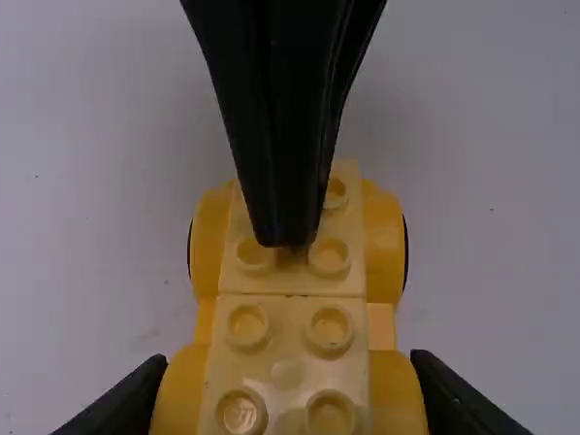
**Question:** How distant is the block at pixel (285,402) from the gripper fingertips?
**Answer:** 0.026 m

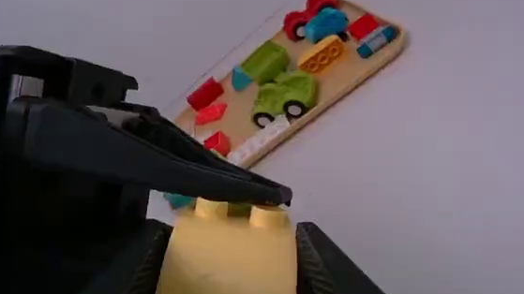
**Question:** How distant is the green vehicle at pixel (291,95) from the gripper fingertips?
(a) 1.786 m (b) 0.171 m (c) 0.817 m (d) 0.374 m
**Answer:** d

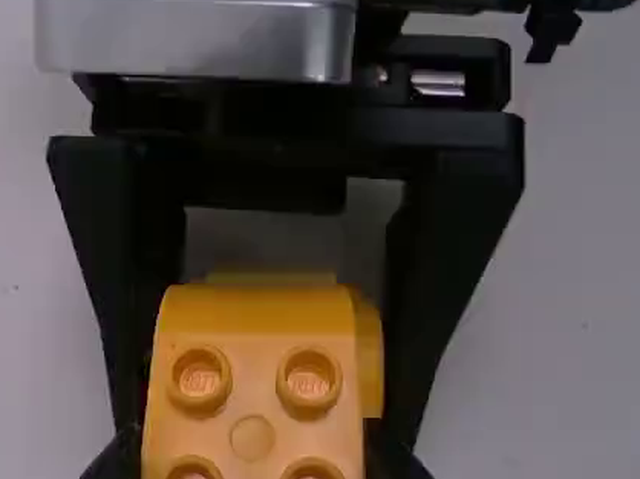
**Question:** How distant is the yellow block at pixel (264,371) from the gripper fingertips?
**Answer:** 0.014 m

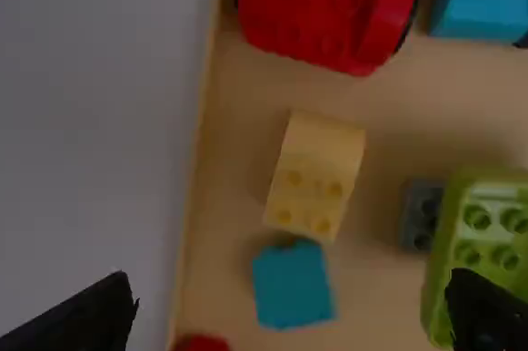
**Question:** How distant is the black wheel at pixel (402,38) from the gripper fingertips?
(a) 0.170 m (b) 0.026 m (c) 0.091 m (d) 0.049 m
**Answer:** c

